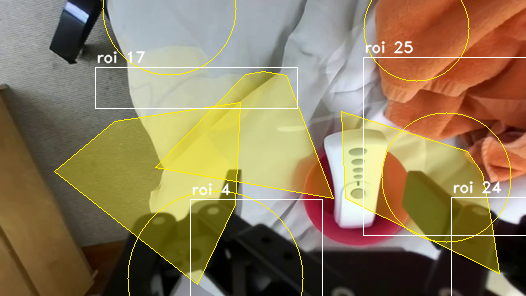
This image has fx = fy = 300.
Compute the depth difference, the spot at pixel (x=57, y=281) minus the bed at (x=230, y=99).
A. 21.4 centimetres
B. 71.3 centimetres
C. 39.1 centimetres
B
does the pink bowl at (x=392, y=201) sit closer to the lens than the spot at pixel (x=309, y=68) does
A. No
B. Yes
A
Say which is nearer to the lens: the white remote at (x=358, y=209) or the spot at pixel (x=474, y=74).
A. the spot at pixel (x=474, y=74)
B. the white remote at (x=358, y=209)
A
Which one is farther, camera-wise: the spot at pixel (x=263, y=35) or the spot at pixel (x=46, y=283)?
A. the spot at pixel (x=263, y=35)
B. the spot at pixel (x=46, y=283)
B
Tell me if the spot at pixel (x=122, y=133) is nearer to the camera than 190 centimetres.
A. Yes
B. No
A
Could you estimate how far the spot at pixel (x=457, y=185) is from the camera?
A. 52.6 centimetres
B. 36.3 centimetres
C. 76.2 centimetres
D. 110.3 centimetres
B
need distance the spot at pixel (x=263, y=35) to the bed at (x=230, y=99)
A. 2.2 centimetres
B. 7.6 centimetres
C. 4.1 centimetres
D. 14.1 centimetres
B
